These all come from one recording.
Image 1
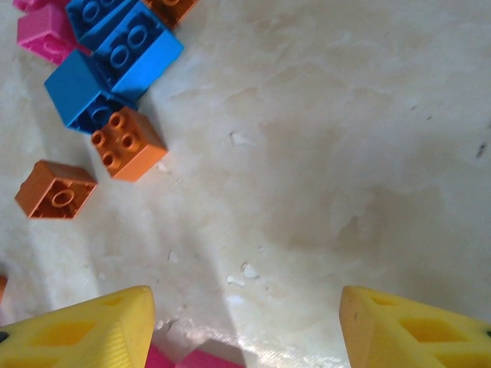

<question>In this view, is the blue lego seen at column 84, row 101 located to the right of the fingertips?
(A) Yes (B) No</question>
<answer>(B)</answer>
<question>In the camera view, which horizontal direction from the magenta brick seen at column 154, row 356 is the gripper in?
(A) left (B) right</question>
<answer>(B)</answer>
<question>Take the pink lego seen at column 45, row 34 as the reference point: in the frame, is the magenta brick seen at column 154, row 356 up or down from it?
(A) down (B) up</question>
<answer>(A)</answer>
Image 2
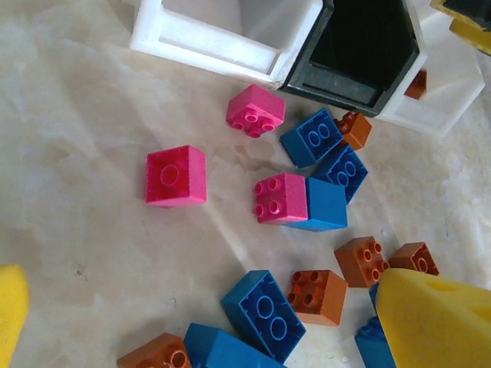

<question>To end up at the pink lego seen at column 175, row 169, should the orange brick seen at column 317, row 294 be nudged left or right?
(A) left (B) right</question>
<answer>(A)</answer>
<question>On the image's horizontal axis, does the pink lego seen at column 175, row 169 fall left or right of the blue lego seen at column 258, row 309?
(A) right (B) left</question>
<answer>(B)</answer>
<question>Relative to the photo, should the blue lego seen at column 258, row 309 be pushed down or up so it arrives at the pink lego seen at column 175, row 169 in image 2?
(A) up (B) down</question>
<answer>(A)</answer>
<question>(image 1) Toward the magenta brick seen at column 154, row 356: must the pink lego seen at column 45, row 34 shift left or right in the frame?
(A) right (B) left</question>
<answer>(A)</answer>
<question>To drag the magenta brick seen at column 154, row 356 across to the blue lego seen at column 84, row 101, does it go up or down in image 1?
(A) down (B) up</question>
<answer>(B)</answer>
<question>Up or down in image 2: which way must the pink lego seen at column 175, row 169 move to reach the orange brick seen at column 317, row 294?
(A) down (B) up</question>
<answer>(A)</answer>
